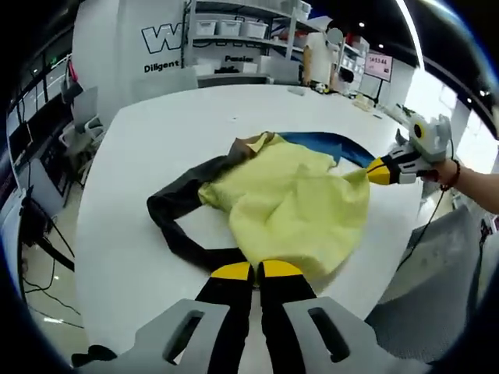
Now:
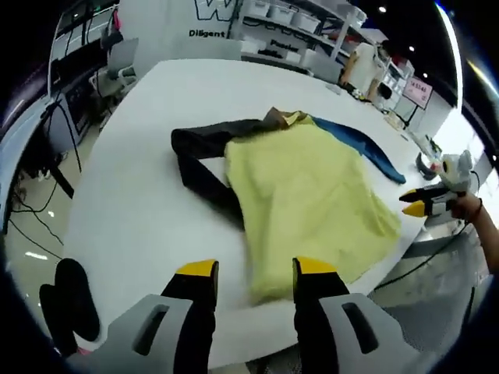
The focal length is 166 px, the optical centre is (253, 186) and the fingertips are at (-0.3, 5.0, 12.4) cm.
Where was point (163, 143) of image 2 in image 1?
[141, 209]
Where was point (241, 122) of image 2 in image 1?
[207, 164]
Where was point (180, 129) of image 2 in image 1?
[154, 196]
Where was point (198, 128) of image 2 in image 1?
[169, 185]
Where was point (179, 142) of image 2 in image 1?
[157, 212]
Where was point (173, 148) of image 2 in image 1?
[152, 219]
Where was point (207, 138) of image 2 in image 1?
[180, 194]
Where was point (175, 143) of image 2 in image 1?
[153, 213]
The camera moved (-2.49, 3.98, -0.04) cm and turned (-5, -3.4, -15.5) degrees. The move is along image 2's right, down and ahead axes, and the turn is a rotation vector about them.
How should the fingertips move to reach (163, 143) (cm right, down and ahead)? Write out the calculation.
In image 1: (141, 209)
Lens distortion: too large to triangulate
Depth: about 24.7 cm
Right of the camera: about -15.4 cm
Down from the camera: about -7.4 cm
Offset = (right, down, depth) - fingertips = (-15.4, -7.4, 24.7) - (-0.3, 5.0, 12.4) = (-15.1, -12.4, 12.3) cm
Between the fingers? no
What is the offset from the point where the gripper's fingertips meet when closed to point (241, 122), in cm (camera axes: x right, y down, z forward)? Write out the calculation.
In image 1: (207, 164)
Lens distortion: too large to triangulate
Depth: about 30.2 cm
Right of the camera: about -2.3 cm
Down from the camera: about -12.4 cm
Offset = (right, down, depth) - fingertips = (-2.3, -12.4, 30.2) - (-0.3, 5.0, 12.4) = (-2.0, -17.4, 17.8) cm
Between the fingers? no
